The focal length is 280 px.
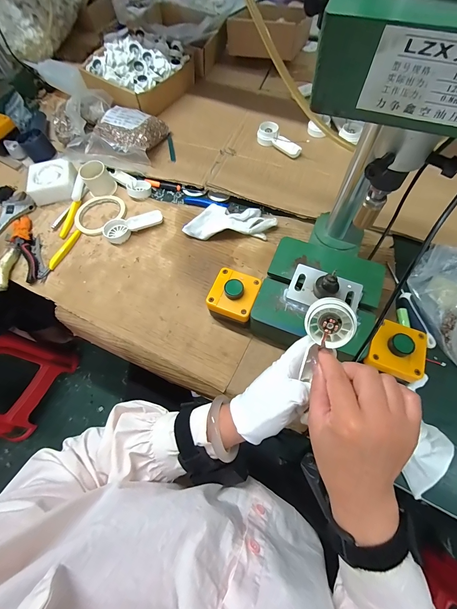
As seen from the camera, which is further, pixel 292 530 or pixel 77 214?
pixel 77 214

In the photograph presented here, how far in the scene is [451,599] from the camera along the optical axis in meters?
0.695

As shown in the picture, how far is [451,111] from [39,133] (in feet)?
2.467

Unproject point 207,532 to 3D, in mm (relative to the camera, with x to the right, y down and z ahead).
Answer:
(-19, 204, 249)

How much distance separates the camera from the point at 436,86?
0.112 metres

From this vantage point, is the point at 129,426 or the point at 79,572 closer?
the point at 79,572

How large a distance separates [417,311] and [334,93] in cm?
39.5

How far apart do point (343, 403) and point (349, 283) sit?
8.30 inches

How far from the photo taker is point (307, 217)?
50.9 cm

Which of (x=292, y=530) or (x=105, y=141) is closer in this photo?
(x=292, y=530)

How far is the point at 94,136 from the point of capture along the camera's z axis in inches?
22.57

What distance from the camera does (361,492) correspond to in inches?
8.61

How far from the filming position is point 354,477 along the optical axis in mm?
218

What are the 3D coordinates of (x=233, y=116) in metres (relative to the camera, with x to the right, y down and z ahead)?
(0.013, -0.453, 0.657)

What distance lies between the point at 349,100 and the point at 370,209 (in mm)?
130

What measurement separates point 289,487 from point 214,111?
81.3 centimetres

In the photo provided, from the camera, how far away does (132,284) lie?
0.487 m

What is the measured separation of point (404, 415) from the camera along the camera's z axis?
0.733 ft

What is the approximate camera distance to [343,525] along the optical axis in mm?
232

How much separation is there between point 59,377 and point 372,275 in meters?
1.162

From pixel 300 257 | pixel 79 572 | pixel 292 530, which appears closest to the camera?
pixel 79 572

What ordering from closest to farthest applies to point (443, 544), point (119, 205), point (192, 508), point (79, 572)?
1. point (79, 572)
2. point (192, 508)
3. point (119, 205)
4. point (443, 544)

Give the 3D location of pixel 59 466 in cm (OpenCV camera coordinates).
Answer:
(-18.5, 17.7, 30.5)
